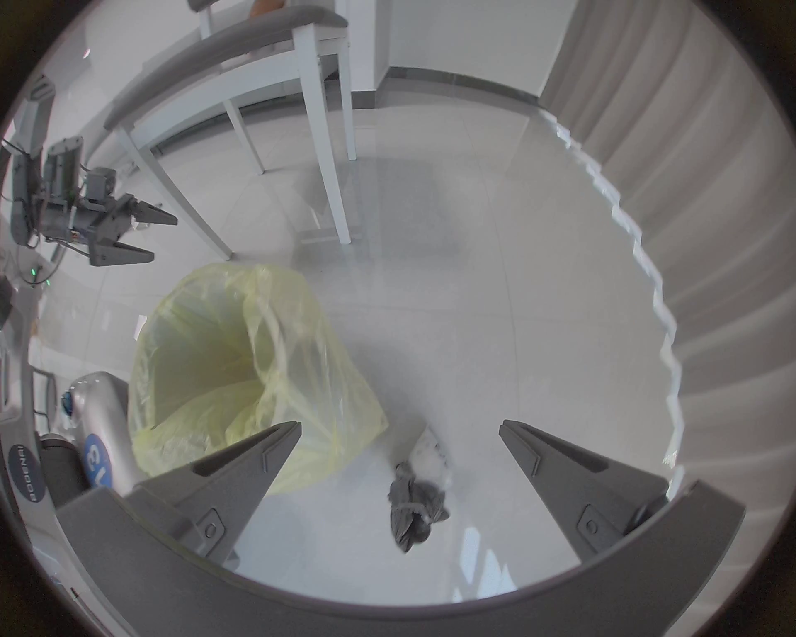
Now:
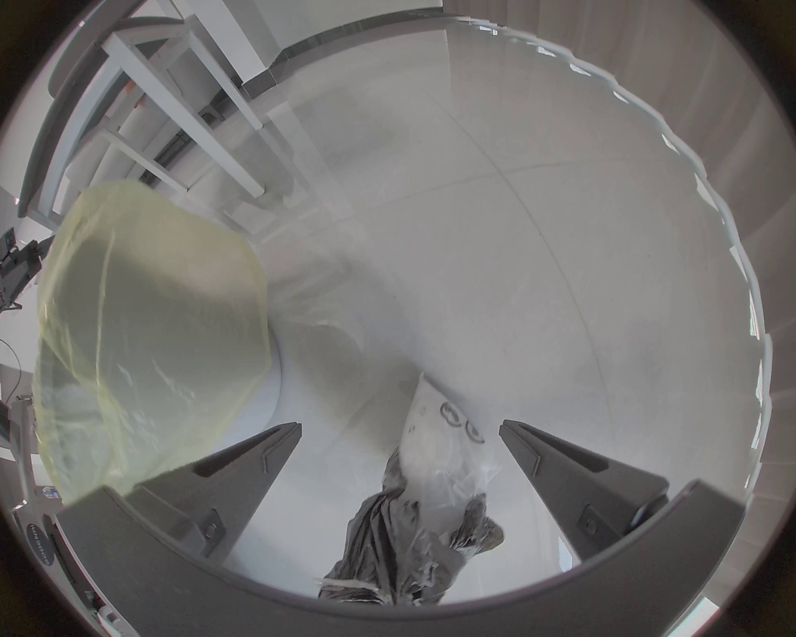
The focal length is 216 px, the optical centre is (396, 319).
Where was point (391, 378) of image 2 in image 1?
[408, 421]
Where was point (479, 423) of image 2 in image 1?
[446, 458]
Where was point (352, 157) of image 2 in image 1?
[422, 261]
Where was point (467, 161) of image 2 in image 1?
[491, 305]
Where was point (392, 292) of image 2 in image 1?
[423, 374]
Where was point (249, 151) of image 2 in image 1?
[335, 186]
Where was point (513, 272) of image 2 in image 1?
[489, 386]
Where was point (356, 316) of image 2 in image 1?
[398, 379]
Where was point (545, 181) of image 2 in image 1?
[529, 336]
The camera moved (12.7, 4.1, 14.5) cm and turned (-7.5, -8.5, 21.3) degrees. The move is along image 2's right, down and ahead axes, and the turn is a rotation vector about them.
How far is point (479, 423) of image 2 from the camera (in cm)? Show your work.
In image 1: (446, 458)
Lens distortion: too large to triangulate
Depth ≈ 17.5 cm
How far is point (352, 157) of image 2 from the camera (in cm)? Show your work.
In image 1: (422, 261)
Lens distortion: too large to triangulate
Depth ≈ 27.6 cm
